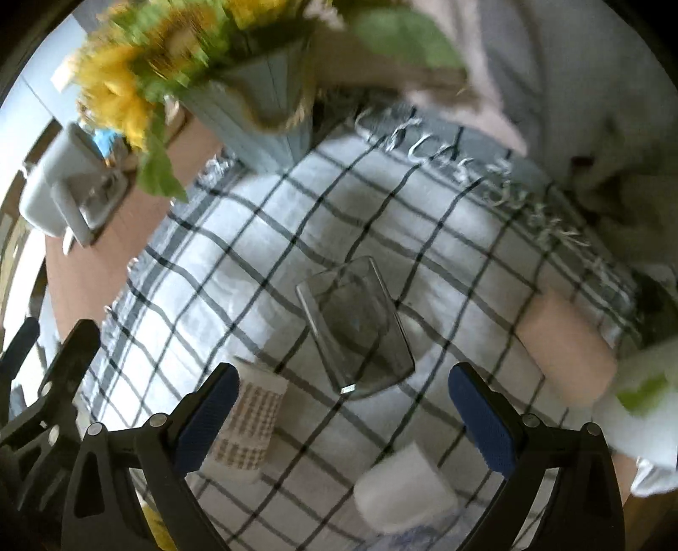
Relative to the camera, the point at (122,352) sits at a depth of 24.3 cm.
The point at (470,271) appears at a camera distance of 23.6 cm.
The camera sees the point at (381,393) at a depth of 21.5 cm.
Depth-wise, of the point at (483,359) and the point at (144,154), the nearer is the point at (144,154).
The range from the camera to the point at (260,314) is 24.2 cm.
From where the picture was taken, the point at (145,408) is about 22.2 cm away.
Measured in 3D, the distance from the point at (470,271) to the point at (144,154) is 30.6 cm.
